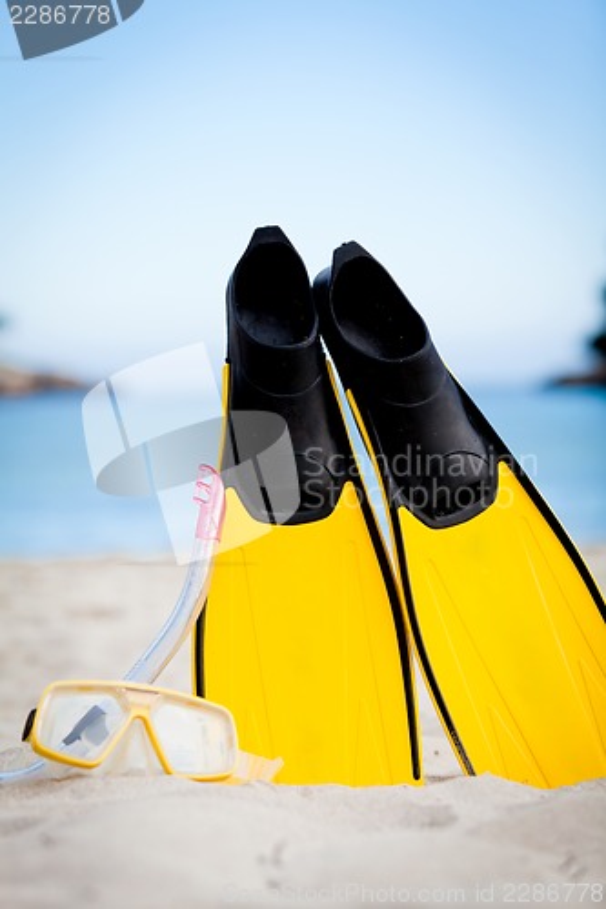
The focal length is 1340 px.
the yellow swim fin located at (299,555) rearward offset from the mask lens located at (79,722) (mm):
233
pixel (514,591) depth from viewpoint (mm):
1222
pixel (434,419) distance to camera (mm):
1252
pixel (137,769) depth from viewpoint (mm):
1010
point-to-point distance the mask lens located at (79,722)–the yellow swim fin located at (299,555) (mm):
305
